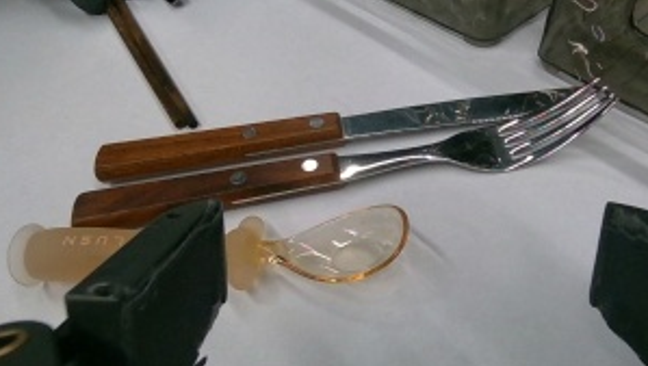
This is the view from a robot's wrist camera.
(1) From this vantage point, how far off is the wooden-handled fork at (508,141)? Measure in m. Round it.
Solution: Approximately 0.18 m.
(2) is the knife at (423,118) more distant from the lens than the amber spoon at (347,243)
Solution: Yes.
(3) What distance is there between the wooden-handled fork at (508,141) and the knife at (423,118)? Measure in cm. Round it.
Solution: Approximately 3 cm.
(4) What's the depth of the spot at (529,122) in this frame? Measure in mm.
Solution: Approximately 179 mm.
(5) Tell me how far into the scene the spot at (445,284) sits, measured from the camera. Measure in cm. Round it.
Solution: Approximately 15 cm.
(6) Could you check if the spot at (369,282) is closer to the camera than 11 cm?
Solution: No.
